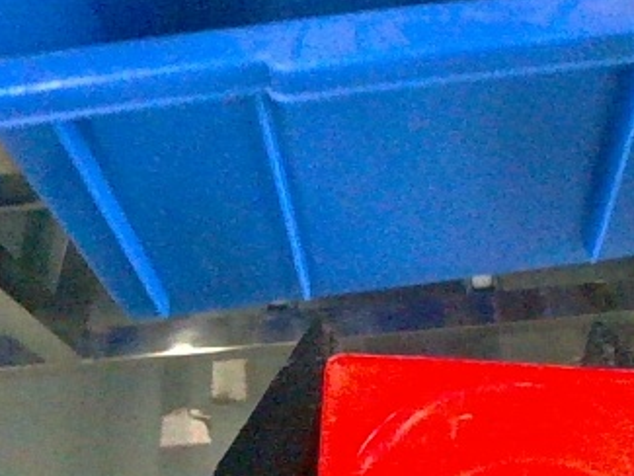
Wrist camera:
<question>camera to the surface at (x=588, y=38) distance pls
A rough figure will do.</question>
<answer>23 centimeters.</answer>
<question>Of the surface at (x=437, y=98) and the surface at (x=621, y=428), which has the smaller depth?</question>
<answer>The surface at (x=621, y=428).</answer>
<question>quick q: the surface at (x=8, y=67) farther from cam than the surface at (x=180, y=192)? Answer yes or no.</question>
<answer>No.</answer>
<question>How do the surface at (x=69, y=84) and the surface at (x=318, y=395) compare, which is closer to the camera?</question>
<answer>The surface at (x=318, y=395).</answer>
